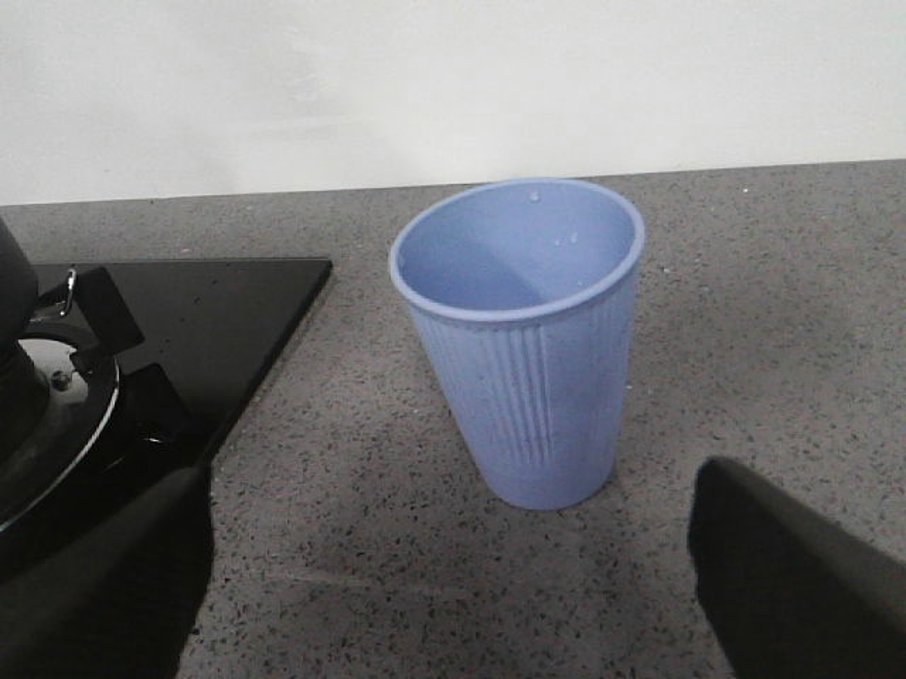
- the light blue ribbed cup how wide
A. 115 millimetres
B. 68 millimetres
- B. 68 millimetres
